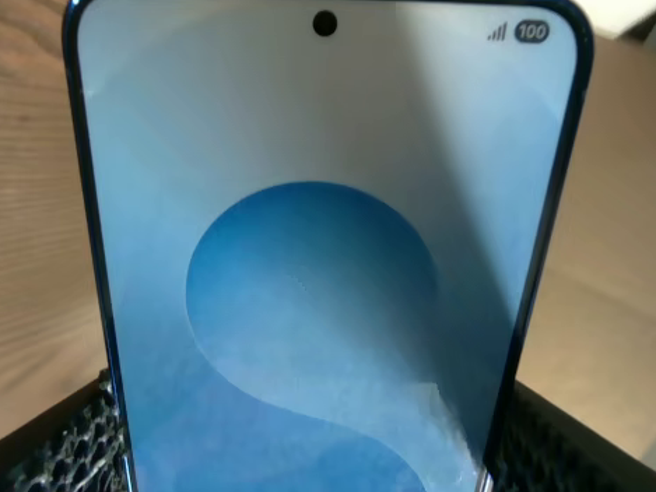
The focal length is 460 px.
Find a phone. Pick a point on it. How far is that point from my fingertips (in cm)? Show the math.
Where the fingertips would meet: pixel (305, 403), depth ≈ 9.5 cm
Phone: pixel (326, 130), depth ≈ 7.0 cm
Forward = object depth - fingertip depth = 7.0 - 9.5 = -2.5 cm
Right of the fingertips ≈ 0.4 cm
Down from the fingertips ≈ -5.1 cm
Distance = √(forward² + right² + down²) = √((-2.5)² + 0.4² + (-5.1)²) = 5.7 cm
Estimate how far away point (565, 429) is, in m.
0.072
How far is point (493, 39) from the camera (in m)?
0.065
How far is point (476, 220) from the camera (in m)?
0.074
